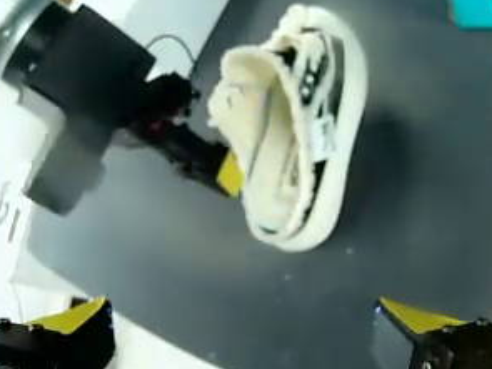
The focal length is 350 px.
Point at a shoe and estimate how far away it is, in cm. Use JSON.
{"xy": [296, 94], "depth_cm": 25.6}
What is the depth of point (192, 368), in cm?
119.2
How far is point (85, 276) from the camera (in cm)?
50.8
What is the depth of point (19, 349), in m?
0.060
